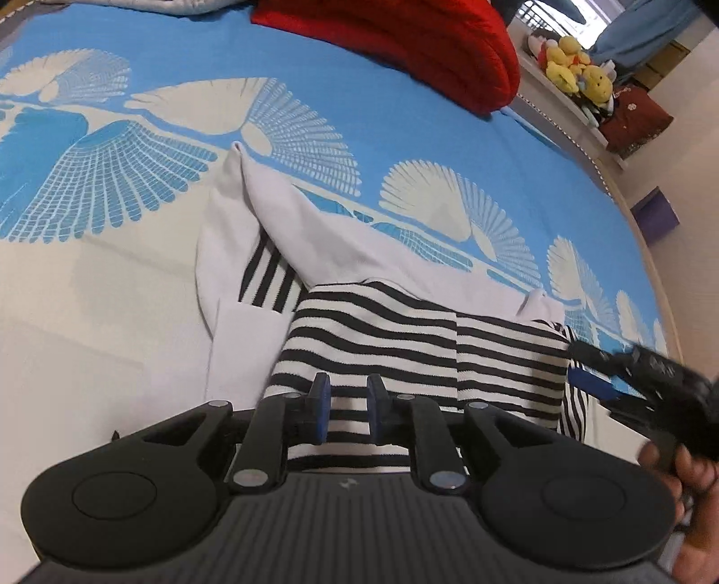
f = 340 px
Question: Distance from camera: which is greater, pixel [400, 121] or pixel [595, 263]?
Answer: pixel [595, 263]

Question: Quick one: depth of pixel [406, 110]? Measure in cm. No need to be exact.
Answer: about 50 centimeters

Question: How long would a straight line from pixel [82, 244] to pixel [595, 263] be? Measure in cm. No need to be exact.
Answer: about 87 centimeters

Question: Given pixel [551, 548] and pixel [571, 186], return the one farther from the camera.
Answer: pixel [571, 186]

